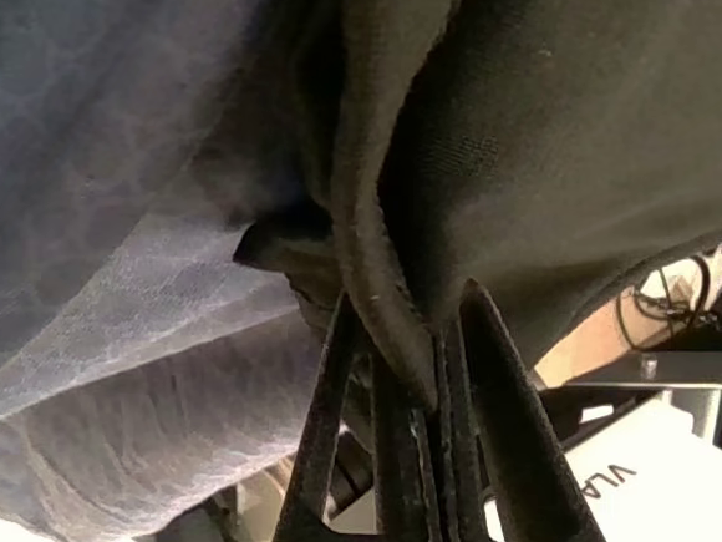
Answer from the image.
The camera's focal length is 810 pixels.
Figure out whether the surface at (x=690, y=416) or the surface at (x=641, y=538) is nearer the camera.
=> the surface at (x=641, y=538)
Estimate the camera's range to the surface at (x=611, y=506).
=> ~35.8 cm
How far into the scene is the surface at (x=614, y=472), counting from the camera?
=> ~37.5 cm
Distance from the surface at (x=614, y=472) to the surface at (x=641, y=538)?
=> ~3.6 cm
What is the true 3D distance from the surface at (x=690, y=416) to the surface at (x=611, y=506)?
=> ~10.0 cm
